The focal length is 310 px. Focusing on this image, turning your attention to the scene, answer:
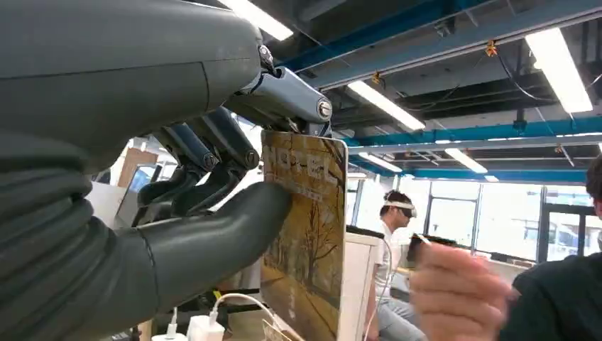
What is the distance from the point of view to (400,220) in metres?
1.930

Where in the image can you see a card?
(304, 242)

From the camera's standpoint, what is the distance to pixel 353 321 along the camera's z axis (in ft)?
1.810
